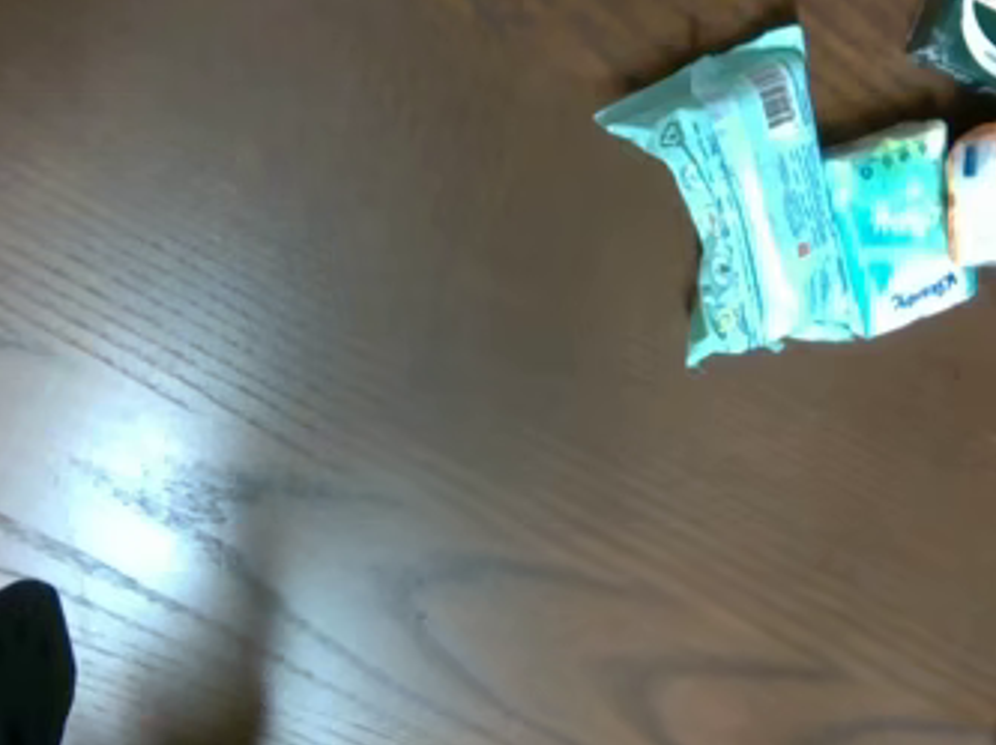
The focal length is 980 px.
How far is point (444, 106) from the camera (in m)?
0.361
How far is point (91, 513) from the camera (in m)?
0.366
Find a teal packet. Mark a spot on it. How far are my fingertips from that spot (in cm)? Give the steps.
Where the fingertips would meet: at (520, 642), depth ≈ 9.5 cm
Teal packet: at (725, 118), depth ≈ 34.6 cm
Forward = object depth - fingertip depth = 34.6 - 9.5 = 25.1 cm
Right of the fingertips ≈ 7.0 cm
Down from the fingertips ≈ -9.8 cm
Total distance = sqrt(forward^2 + right^2 + down^2) = sqrt(25.1^2 + 7.0^2 + (-9.8)^2) = 27.8 cm
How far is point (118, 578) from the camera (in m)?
0.373
